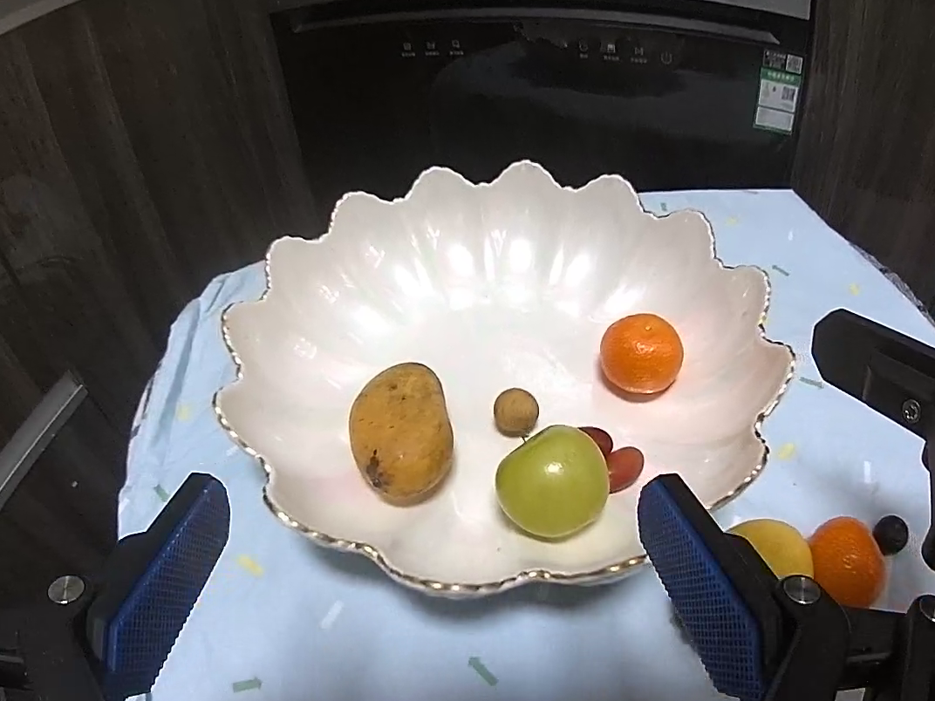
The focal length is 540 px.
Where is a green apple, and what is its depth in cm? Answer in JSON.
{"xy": [550, 479], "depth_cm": 20.0}
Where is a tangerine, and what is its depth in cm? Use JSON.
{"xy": [642, 355], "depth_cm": 25.6}
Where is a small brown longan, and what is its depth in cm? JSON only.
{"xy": [517, 411], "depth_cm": 26.0}
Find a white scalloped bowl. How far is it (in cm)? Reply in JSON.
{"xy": [510, 269], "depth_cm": 34.9}
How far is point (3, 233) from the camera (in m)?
0.33
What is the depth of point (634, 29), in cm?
42.4
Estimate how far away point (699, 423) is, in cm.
24.0
